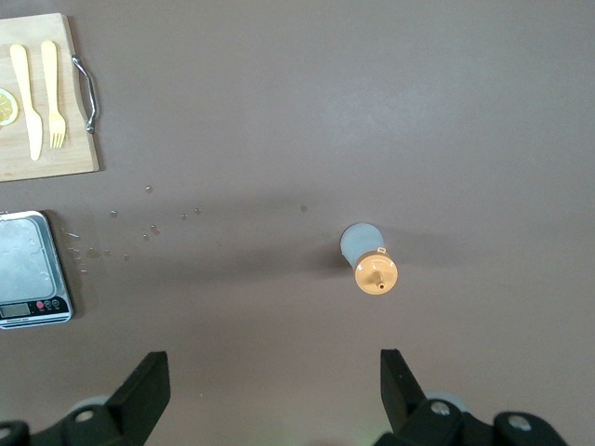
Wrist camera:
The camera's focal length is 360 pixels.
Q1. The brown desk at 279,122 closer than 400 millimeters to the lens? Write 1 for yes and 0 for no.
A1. 0

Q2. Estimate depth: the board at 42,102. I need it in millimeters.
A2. About 562 millimeters.

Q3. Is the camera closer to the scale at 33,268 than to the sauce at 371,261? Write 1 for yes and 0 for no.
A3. 0

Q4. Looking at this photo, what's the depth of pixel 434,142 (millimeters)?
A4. Maybe 566 millimeters.

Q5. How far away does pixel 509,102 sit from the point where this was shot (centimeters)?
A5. That's 54.9 centimeters.

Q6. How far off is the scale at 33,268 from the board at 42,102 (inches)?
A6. Close to 10.7 inches.

